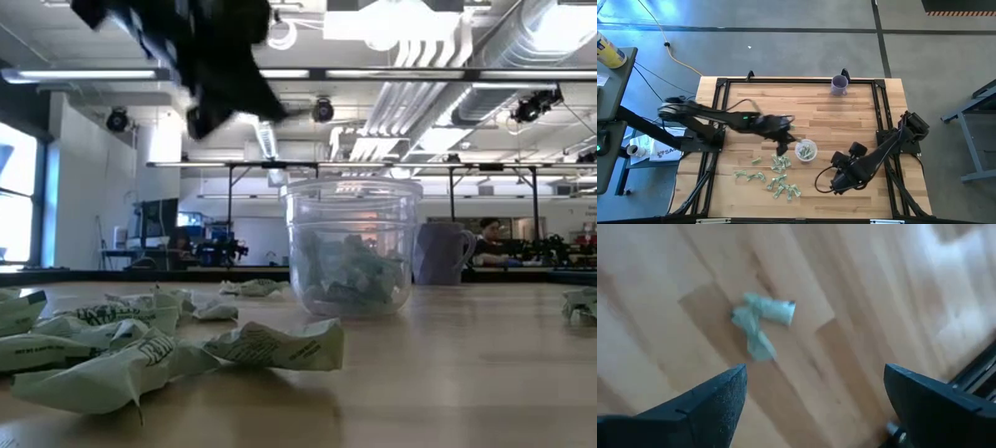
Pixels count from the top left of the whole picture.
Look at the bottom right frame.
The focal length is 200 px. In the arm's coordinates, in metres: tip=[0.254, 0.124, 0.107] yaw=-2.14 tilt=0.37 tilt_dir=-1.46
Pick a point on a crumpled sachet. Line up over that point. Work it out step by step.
Crumpled sachet: at (777, 310)
Spot straight below the gripper: (777, 339)
Offset right in the picture ~ 0.000 m
Offset up in the picture ~ 0.032 m
Picture right, in the arm's axes = (cos(yaw), sin(yaw)) = (cos(-2.14), sin(-2.14)) = (-0.539, -0.842)
Picture up, in the arm's axes = (-sin(yaw), cos(yaw)) = (0.842, -0.539)
Move = offset right * picture right + offset up * picture up = 0.000 * (-0.539, -0.842) + 0.032 * (0.842, -0.539) = (0.027, -0.017) m
Target = tip + move = (0.254, 0.124) + (0.027, -0.017) = (0.281, 0.107) m
Length of the move = sqrt(0.027**2 + (-0.017)**2) = 0.032 m
Already lined up (within 0.02 m)? 0.032 >= 0.02, so no
